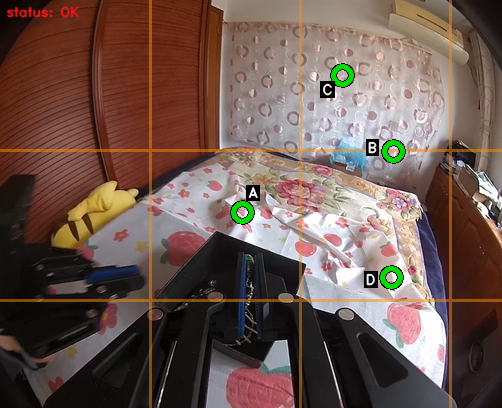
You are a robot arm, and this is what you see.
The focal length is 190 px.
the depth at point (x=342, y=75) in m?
Looks like 1.299 meters.
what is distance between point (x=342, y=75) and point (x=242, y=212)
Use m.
My estimate is 1.647 meters.
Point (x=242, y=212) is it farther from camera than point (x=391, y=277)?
yes
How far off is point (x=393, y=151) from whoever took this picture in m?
Depth: 1.414 meters.
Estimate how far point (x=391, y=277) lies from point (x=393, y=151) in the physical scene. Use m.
That's roughly 1.551 meters.
